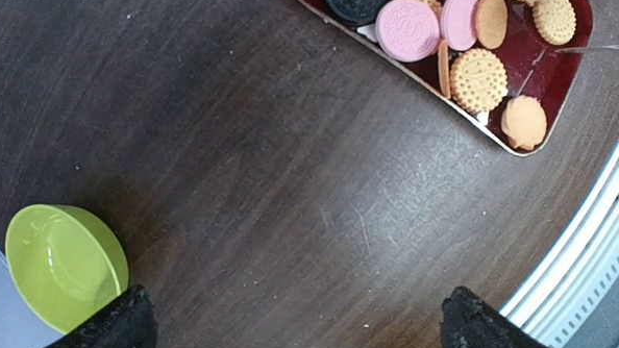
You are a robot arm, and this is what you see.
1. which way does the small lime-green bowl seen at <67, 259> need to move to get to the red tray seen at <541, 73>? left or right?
right
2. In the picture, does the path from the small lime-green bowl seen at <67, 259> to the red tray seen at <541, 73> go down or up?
up
